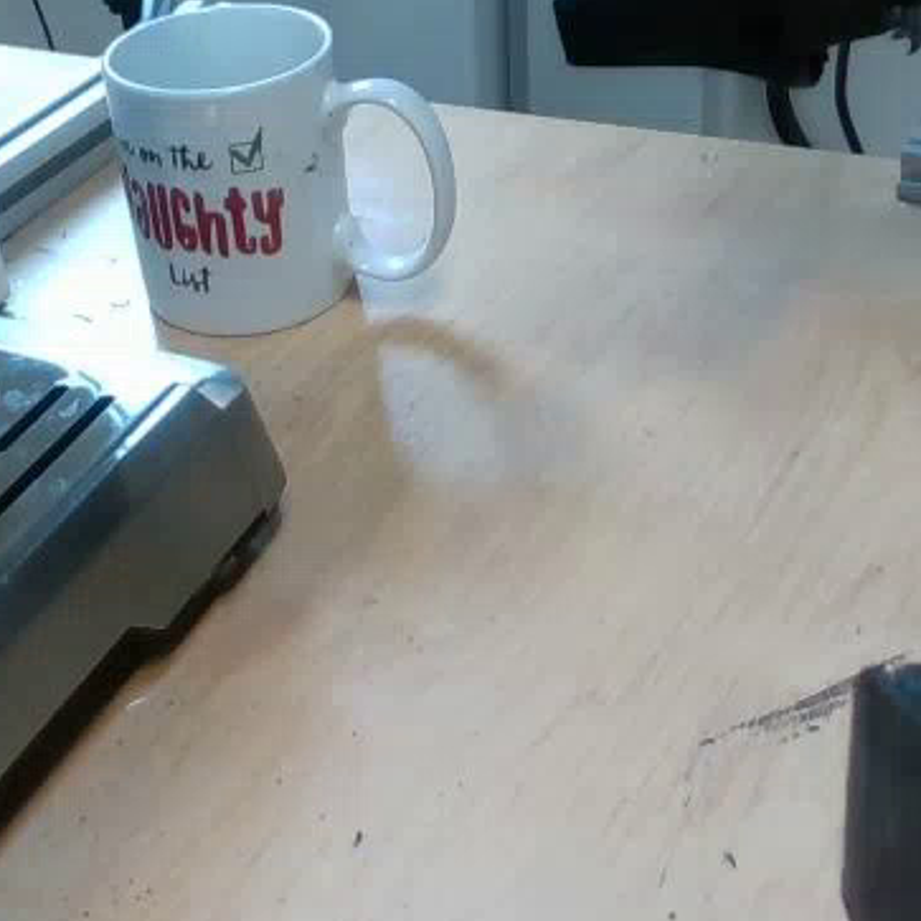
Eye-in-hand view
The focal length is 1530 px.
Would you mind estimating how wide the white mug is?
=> 4.4 inches
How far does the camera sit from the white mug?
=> 19.9 inches
